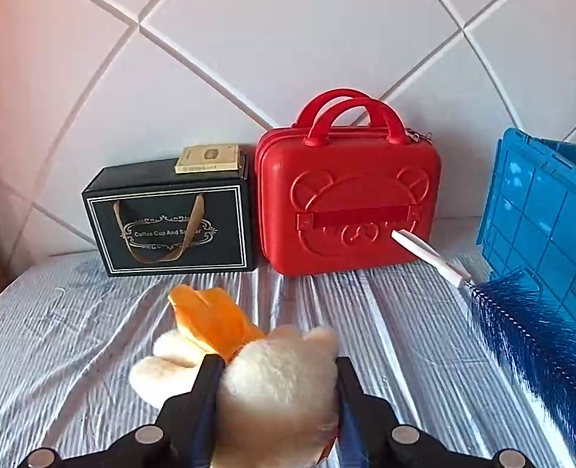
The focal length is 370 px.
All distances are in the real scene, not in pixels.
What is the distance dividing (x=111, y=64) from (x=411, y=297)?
65.4 centimetres

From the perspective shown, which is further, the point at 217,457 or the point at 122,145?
the point at 122,145

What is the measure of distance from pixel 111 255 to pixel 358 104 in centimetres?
48.5

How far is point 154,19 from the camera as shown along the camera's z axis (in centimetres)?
50.7

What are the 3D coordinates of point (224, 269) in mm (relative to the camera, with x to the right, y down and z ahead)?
(-111, 62, 633)

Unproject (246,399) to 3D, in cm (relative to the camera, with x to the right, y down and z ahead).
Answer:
(-1.1, 4.6, 9.4)

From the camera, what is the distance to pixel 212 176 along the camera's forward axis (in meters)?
0.550

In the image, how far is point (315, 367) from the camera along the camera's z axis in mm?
104

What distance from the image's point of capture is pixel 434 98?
2.155 ft

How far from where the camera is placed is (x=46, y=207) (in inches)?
25.38

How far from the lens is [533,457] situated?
12.81 inches

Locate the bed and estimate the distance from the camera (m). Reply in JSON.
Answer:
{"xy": [49, 382], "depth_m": 0.422}

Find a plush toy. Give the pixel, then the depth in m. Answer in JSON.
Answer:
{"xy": [269, 400], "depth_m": 0.094}

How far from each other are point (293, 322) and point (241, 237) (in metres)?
0.165

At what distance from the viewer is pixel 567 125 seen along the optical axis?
0.716 meters

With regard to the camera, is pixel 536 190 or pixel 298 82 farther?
pixel 298 82

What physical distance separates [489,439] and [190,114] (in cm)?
68.7

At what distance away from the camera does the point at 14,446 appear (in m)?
0.325

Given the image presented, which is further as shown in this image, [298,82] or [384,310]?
[298,82]
